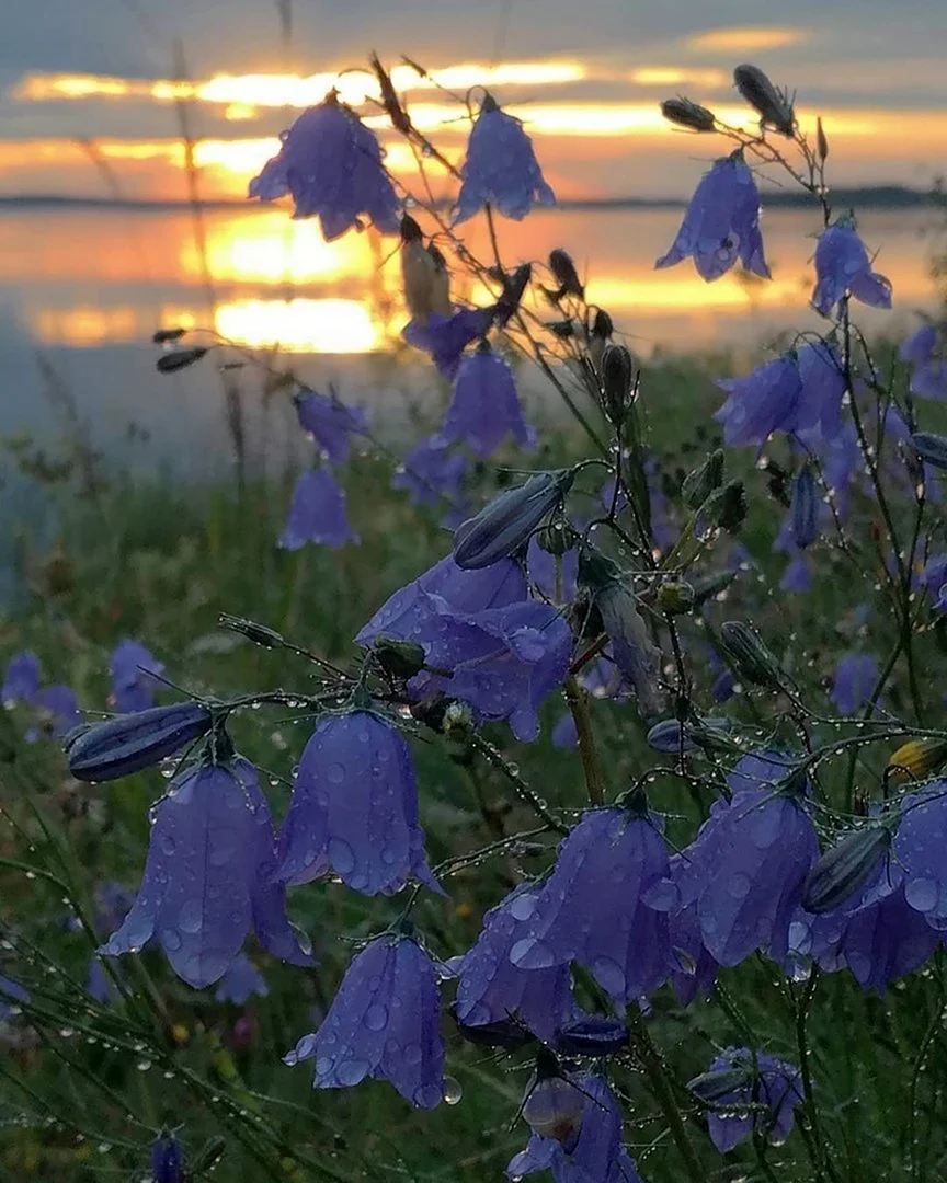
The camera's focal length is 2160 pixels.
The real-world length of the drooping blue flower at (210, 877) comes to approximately 21 mm.
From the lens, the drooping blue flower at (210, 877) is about 202 mm away.
